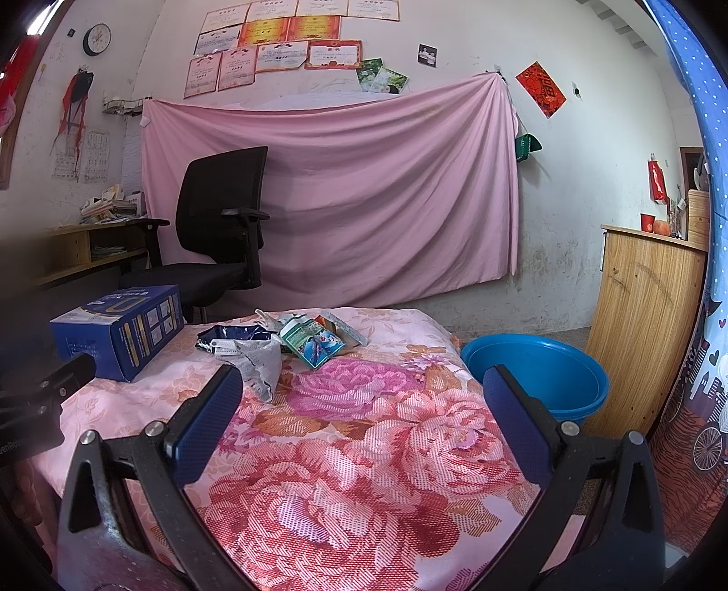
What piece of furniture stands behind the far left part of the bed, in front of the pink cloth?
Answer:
a black office chair
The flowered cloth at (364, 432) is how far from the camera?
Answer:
about 192 mm
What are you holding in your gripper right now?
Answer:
nothing
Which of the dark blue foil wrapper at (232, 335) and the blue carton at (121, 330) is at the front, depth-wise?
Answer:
the blue carton
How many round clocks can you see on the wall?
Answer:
one
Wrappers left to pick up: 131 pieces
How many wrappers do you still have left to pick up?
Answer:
131 pieces
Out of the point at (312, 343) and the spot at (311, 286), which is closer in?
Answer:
the point at (312, 343)
